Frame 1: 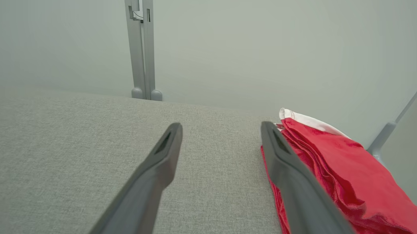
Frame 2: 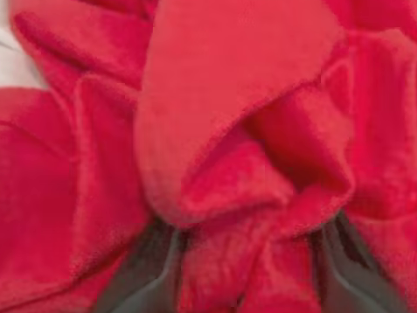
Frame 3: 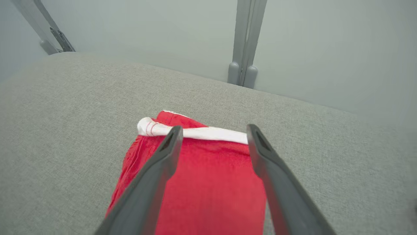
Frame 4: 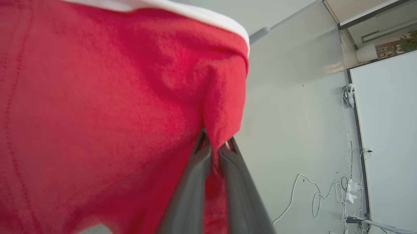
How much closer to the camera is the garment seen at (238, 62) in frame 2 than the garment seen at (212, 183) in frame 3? 0.088 m.
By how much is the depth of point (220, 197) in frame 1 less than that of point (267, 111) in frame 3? 0.041 m.
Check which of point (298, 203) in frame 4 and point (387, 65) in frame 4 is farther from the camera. Point (387, 65) in frame 4.
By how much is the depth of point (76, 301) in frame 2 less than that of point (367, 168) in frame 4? 2.330 m.
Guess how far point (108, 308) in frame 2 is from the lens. Approx. 0.073 m.
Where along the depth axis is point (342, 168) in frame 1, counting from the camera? Approx. 0.201 m.
